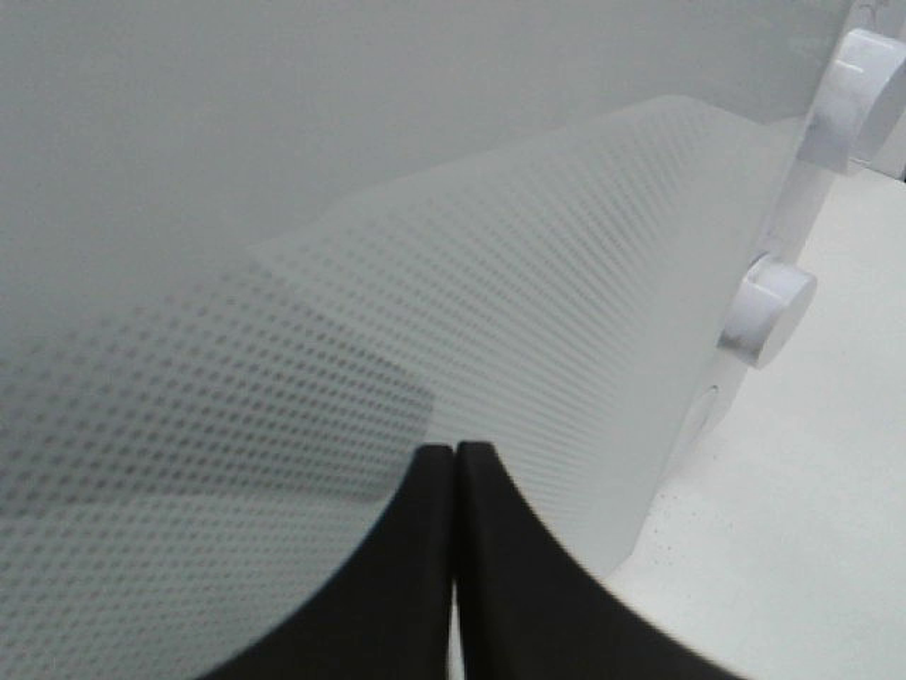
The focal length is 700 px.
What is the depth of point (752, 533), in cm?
32.7
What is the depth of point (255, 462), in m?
0.109
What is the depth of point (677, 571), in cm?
31.0
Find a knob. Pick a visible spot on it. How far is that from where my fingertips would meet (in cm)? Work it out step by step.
Where the fingertips would meet: pixel (449, 493), depth ≈ 12.1 cm
Knob: pixel (775, 293), depth ≈ 25.7 cm
Ahead = object depth - fingertip depth = 25.7 - 12.1 = 13.6 cm
Right of the fingertips ≈ 11.9 cm
Down from the fingertips ≈ -3.7 cm
Straight-line distance = √(ahead² + right² + down²) = √(13.6² + 11.9² + (-3.7)²) = 18.4 cm
